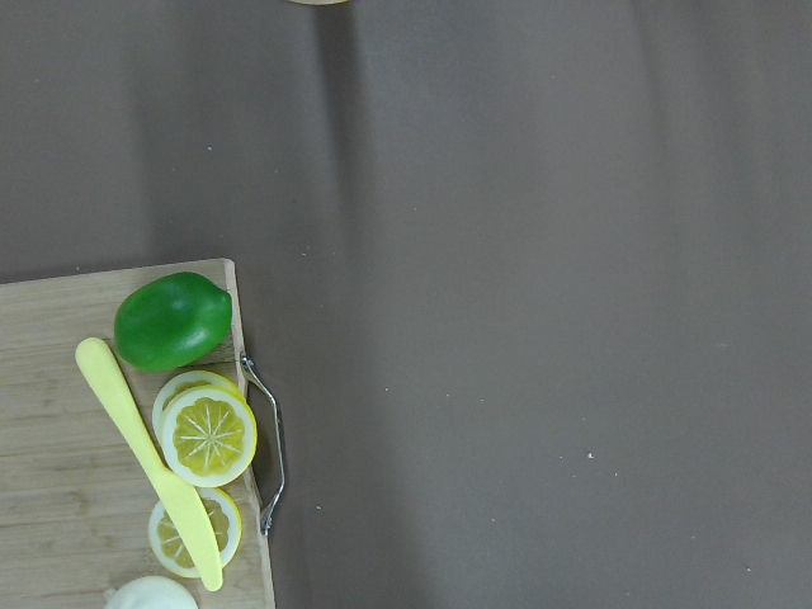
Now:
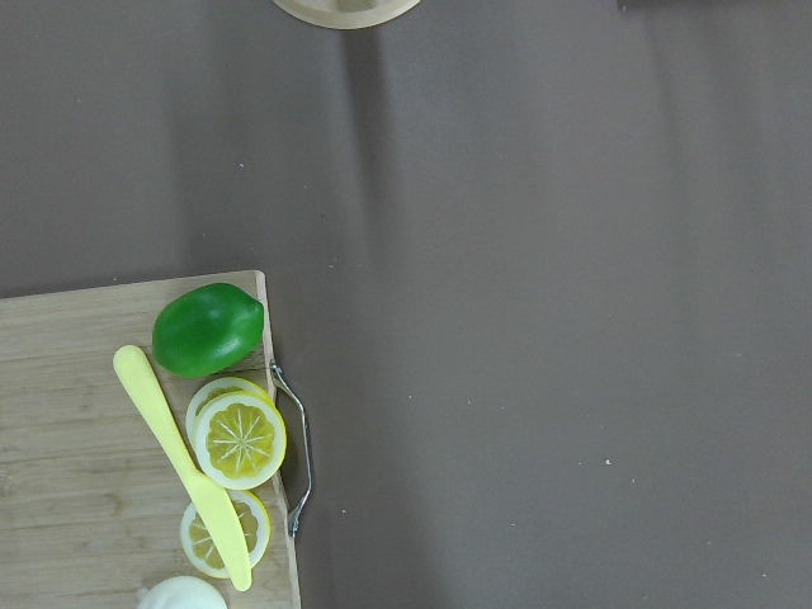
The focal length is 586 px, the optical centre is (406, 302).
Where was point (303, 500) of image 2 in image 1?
[276, 497]
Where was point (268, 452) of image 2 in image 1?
[238, 448]
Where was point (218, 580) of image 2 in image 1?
[188, 580]
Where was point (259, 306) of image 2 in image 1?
[226, 296]
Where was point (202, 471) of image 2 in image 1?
[169, 468]
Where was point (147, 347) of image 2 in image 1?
[111, 339]
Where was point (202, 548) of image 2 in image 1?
[171, 547]
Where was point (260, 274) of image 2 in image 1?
[229, 263]
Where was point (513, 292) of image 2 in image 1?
[493, 281]
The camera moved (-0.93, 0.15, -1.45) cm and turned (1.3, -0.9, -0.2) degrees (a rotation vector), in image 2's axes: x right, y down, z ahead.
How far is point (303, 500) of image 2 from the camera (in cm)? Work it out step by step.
Match in image 1: (276, 497)
Lens distortion: small
With the camera's turn undone = (276, 497) rotated by (-1.3, 0.9, 0.2) degrees = (284, 511)
Disparity in x = 284 − 303 = -19 px
Pixels from centre = 284 − 406 = -122 px
Depth = (focal length × move right − pixels from centre × move ahead) ÷ disparity = (586 × (-0.93) − (-122) × (-1.45)) ÷ (-19) = (-544.98 − 176.9) ÷ (-19) = -721.88 ÷ (-19) = 38.0 cm
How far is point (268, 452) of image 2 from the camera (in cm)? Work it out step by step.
Match in image 1: (238, 448)
Lens distortion: small
With the camera's turn undone = (238, 448) rotated by (-1.3, 0.9, 0.2) degrees = (246, 461)
Disparity in x = 246 − 268 = -22 px
Pixels from centre = 246 − 406 = -160 px
Depth = (focal length × move right − pixels from centre × move ahead) ÷ disparity = (586 × (-0.93) − (-160) × (-1.45)) ÷ (-22) = (-544.98 − 232) ÷ (-22) = -776.98 ÷ (-22) = 35.3 cm
